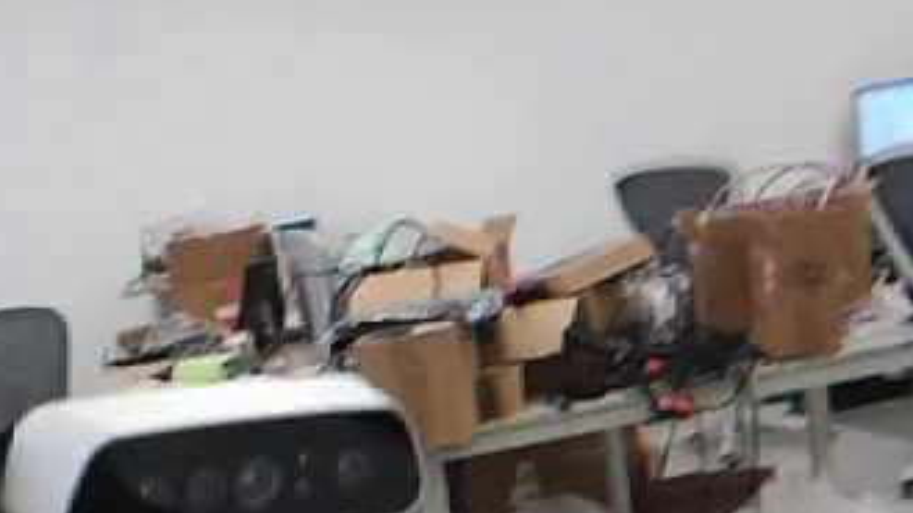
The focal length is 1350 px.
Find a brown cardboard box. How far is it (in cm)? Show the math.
Location: (428, 367)
Opposite edges: (411, 328), (435, 447)
Apparent size = √((435 - 411)² + (447 - 328)²) = 121 px
Real size ≈ 19.5 cm
Distance = focal length × real size / apparent size = 1350 × 19.5 / 121 = 217.6 cm
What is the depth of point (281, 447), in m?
0.19
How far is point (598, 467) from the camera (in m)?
2.68
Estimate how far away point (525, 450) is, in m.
2.64
